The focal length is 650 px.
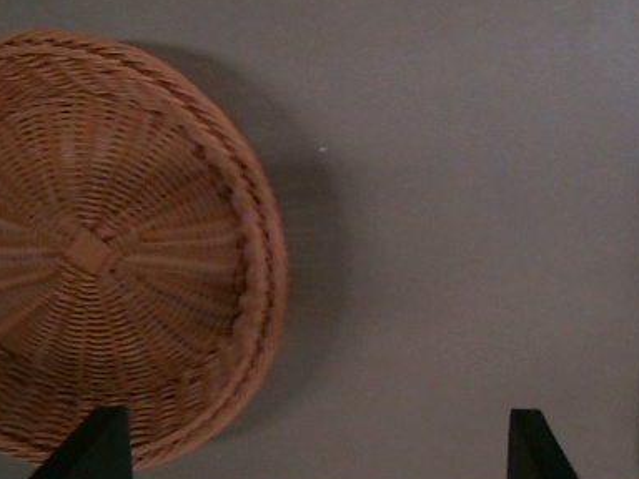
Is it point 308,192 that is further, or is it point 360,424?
point 360,424

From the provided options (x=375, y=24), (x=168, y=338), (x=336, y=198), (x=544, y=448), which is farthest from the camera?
(x=168, y=338)

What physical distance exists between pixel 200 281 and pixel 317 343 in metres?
0.093

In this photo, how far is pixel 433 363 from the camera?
0.458 m

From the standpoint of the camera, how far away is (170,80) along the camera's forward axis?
1.261ft

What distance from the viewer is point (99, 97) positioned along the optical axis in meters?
0.436

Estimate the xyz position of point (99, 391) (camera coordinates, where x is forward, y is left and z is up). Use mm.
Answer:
(490, 160, -111)

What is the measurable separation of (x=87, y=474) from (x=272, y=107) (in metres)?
0.331

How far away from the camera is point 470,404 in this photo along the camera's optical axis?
18.16 inches

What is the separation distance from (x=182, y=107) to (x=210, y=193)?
72 millimetres

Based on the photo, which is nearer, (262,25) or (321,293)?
(262,25)

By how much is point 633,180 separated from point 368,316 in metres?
0.201

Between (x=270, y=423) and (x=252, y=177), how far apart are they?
0.200 meters

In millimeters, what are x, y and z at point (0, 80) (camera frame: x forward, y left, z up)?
(422, 202, 101)

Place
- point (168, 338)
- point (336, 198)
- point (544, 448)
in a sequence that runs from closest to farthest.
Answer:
point (544, 448)
point (336, 198)
point (168, 338)

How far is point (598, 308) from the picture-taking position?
431 mm

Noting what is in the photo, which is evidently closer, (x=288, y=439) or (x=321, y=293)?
(x=321, y=293)

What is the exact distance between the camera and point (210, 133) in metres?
0.386

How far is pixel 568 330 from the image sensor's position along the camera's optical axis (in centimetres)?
43.8

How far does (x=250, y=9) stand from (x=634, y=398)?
376 mm

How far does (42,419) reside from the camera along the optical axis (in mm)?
479

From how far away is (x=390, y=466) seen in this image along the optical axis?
1.581ft

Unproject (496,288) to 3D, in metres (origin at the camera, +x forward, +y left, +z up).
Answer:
(0.439, -0.123, -0.034)
